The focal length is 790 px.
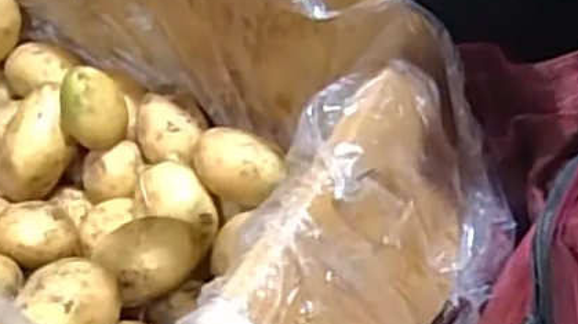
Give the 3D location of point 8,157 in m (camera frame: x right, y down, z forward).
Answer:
(-0.251, -0.004, 0.693)

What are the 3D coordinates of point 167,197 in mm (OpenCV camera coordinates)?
(-100, 29, 641)

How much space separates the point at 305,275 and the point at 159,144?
33.2 cm

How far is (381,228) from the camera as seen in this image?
44.5cm

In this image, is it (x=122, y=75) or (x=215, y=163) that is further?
(x=122, y=75)

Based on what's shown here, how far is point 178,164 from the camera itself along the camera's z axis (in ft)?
2.221

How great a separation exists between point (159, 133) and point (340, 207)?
1.024 ft

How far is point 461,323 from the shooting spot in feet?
1.717

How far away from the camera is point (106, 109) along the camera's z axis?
680 millimetres

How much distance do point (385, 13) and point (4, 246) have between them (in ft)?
1.211

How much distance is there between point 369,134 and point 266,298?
110mm

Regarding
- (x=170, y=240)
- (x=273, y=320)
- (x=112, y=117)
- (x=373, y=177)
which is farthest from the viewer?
(x=112, y=117)

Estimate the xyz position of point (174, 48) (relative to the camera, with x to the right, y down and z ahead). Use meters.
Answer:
(-0.101, -0.099, 0.687)

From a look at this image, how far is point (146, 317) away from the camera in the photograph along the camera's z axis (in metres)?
0.606

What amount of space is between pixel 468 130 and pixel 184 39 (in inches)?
11.60

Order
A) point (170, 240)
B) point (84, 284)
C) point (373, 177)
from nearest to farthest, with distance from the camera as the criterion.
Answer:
point (373, 177)
point (84, 284)
point (170, 240)

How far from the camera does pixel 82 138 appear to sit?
69.2cm

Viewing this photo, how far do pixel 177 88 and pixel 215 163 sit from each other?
0.121 m

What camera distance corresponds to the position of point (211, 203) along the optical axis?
647 millimetres

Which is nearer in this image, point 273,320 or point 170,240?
point 273,320

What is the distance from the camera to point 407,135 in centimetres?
45.0

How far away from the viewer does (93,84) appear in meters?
0.676

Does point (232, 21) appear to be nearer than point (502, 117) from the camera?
No
